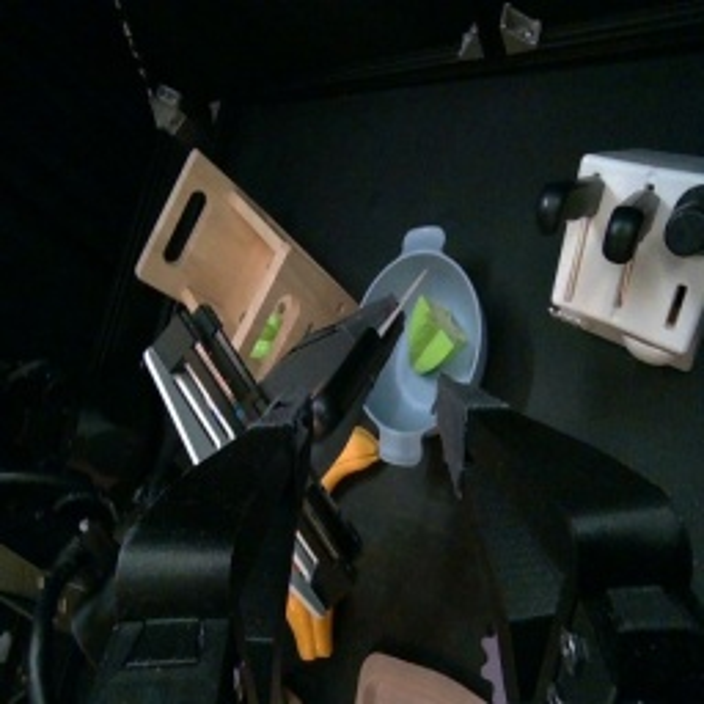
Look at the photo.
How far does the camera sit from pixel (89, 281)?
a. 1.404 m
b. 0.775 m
b. 0.775 m
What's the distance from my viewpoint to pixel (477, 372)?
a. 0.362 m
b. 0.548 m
a. 0.362 m
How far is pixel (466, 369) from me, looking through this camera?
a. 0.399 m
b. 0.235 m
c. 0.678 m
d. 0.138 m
a. 0.399 m
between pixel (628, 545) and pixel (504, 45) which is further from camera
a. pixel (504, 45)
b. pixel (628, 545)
a. pixel (504, 45)
